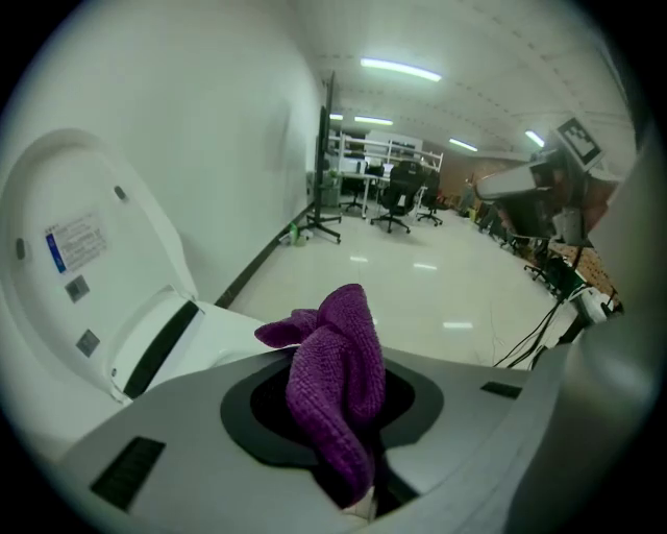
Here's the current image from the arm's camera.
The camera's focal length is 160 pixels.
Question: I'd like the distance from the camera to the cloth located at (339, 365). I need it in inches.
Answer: 2.7 in.

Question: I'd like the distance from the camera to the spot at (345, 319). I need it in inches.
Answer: 3.2 in.

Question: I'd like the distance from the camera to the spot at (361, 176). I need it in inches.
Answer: 106.0 in.

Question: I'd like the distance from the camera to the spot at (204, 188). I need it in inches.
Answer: 26.1 in.

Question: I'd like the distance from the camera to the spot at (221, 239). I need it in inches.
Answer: 34.4 in.

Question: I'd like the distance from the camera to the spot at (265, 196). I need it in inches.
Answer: 53.2 in.

